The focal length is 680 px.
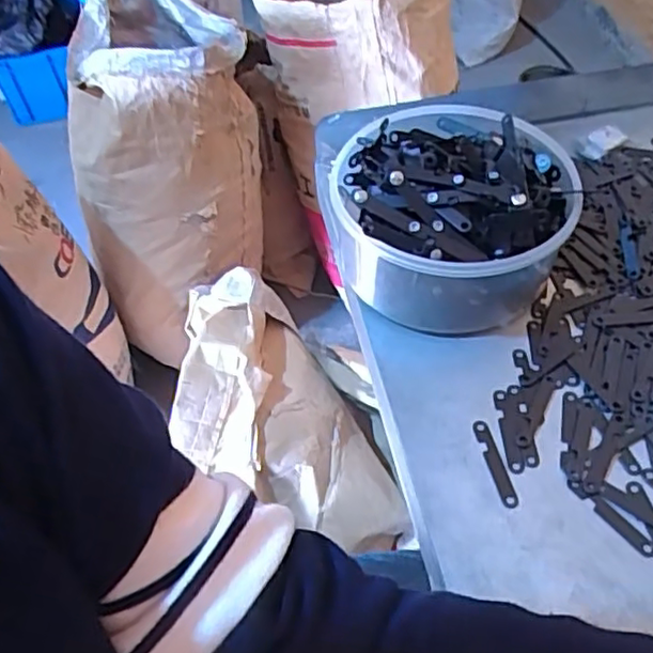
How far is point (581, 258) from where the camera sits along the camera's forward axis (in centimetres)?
46.2

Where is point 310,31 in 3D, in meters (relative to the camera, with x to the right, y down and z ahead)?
(-0.027, -0.504, 1.165)

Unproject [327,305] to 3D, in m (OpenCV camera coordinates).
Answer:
(0.002, -0.049, 1.554)

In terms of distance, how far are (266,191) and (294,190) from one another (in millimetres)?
64

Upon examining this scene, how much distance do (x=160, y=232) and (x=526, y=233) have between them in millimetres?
858

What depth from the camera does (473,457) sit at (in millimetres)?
376

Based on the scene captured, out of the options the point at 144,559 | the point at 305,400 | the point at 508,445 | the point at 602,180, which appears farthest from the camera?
the point at 305,400

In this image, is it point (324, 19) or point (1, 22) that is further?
point (1, 22)

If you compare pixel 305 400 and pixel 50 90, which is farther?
pixel 50 90

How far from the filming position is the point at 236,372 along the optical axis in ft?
3.44

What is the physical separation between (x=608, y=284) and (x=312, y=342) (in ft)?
2.62

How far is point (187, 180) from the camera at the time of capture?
1097mm

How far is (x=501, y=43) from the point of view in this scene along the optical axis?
2270 millimetres

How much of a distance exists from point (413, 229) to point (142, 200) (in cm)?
81.1

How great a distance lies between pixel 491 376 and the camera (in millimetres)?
409

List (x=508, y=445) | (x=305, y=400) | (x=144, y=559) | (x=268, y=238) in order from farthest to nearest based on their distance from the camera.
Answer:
1. (x=268, y=238)
2. (x=305, y=400)
3. (x=508, y=445)
4. (x=144, y=559)

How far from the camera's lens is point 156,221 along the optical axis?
1.13 meters

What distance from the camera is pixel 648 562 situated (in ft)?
1.10

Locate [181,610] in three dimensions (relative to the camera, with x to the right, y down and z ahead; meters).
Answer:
(-0.050, 0.098, 0.236)

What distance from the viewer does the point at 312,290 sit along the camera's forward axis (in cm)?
158.5

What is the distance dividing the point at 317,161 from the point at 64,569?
0.39m

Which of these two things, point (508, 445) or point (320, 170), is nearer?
point (508, 445)

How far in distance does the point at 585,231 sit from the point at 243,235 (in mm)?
899
